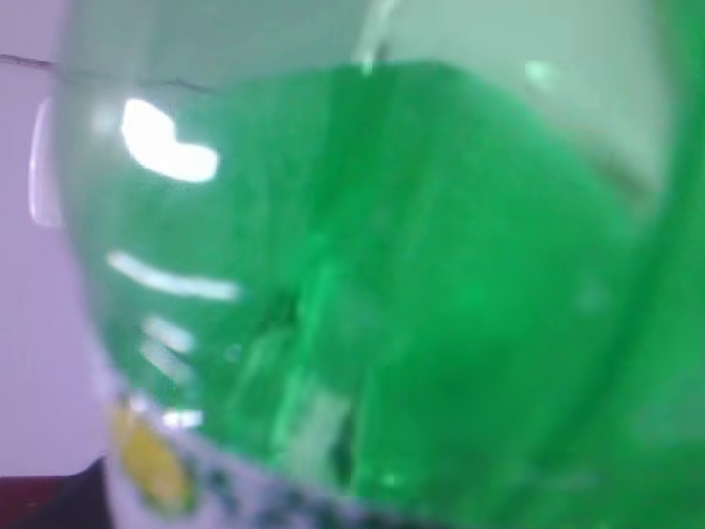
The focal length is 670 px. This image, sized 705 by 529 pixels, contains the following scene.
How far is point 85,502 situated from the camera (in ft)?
0.252

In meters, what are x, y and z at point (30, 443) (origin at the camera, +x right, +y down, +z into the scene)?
(-0.217, 0.121, 0.461)

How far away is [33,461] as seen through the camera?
466 millimetres

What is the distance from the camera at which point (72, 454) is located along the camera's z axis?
470 mm

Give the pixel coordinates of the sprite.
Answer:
(434,297)

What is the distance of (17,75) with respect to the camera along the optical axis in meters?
0.370

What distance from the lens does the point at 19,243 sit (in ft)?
1.333

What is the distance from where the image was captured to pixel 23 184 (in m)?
0.394

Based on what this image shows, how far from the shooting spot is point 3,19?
357mm

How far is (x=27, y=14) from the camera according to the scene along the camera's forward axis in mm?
358

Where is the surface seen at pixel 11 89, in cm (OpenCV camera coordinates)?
(-19.0, -9.8, 37.2)
